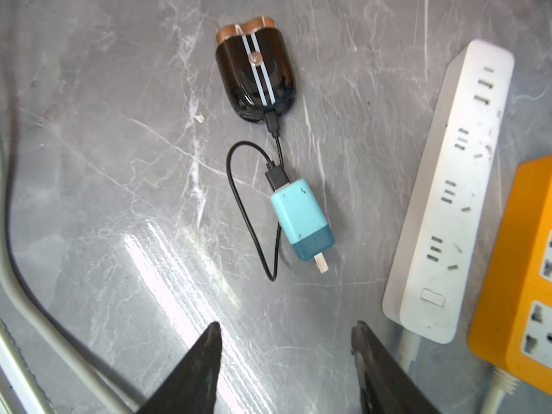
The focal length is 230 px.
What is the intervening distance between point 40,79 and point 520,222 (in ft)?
1.334

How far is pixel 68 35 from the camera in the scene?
0.211m

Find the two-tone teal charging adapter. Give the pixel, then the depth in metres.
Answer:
[301,218], 0.145 metres

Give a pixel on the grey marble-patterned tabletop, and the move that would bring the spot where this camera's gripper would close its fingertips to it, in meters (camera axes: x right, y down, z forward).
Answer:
[107,171], offset (-0.142, -0.075, 0.098)

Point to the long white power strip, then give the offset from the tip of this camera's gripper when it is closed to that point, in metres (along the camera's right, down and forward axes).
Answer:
(455, 186), offset (0.127, -0.063, 0.068)

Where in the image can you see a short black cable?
(255, 240)

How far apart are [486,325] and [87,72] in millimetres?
371

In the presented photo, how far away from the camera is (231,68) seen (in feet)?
0.563

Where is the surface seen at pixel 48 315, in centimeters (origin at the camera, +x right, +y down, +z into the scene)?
(-16.6, 7.4, 18.0)

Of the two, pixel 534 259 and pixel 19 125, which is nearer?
pixel 534 259

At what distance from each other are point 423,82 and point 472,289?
0.171 m

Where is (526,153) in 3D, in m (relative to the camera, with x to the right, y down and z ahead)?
(0.223, -0.045, 0.194)

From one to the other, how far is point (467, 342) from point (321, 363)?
0.114m

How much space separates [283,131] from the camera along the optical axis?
197 millimetres

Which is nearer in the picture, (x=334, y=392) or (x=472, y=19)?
(x=334, y=392)

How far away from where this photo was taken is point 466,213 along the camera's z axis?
16.1cm

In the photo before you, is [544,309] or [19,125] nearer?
[544,309]

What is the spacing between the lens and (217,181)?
0.192 metres

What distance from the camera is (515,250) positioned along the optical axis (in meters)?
0.166

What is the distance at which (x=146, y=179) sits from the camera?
19.3cm

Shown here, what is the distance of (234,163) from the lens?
0.194 metres
